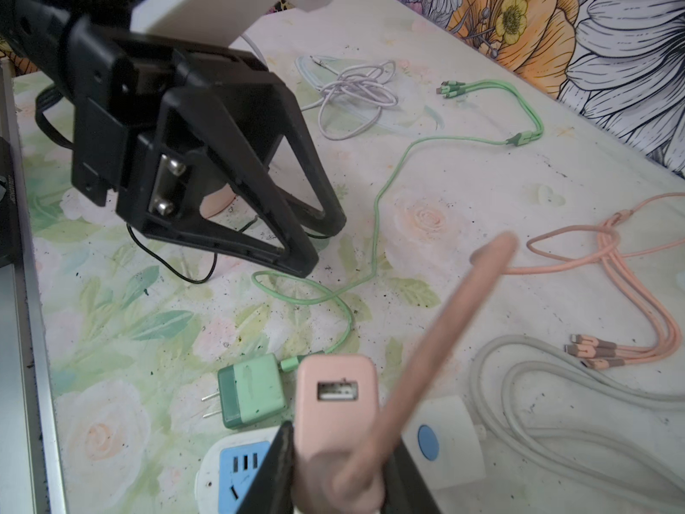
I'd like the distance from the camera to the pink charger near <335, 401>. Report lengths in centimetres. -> 8.5 centimetres
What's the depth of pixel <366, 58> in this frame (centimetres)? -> 51.4 centimetres
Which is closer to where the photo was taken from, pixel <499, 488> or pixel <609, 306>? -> pixel <499, 488>
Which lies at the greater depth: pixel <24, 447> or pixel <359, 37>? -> pixel <359, 37>
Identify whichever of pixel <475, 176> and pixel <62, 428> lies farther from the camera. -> pixel <475, 176>
